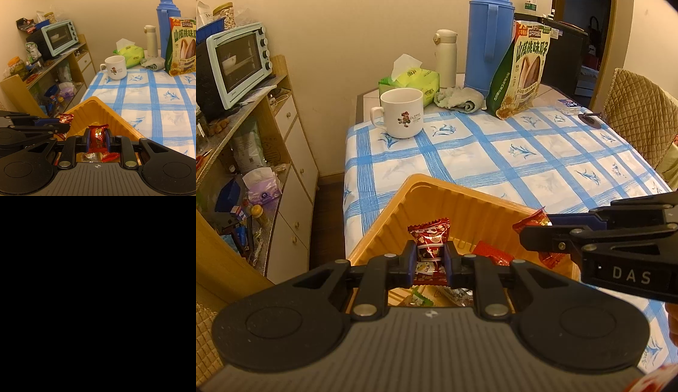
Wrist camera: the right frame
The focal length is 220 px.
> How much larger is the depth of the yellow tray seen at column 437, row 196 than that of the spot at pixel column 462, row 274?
approximately 0.172 m
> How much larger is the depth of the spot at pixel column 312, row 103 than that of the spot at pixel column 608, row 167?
approximately 0.638 m
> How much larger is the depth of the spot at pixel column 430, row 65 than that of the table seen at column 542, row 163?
approximately 0.666 m
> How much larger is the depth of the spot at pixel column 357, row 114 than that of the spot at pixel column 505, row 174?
approximately 0.165 m
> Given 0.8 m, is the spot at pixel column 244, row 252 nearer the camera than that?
yep
